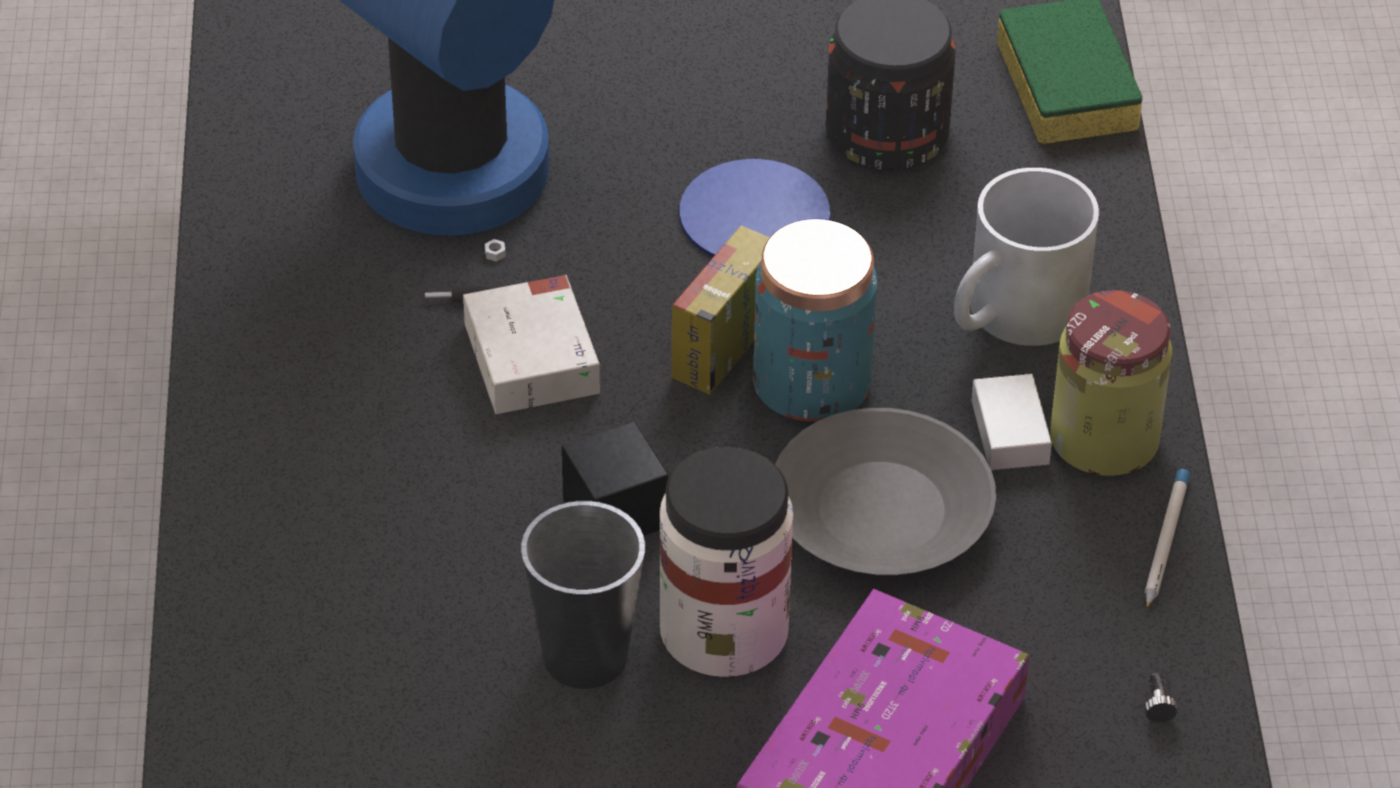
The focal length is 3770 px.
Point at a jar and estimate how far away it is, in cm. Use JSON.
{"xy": [814, 320], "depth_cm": 234.5}
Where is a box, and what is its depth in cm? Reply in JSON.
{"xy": [717, 313], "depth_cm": 239.0}
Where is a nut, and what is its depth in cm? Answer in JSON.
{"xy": [495, 246], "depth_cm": 252.3}
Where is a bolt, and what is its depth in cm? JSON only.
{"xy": [1159, 702], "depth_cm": 223.7}
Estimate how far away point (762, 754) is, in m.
2.18
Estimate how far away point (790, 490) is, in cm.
235.7
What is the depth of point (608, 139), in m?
2.60
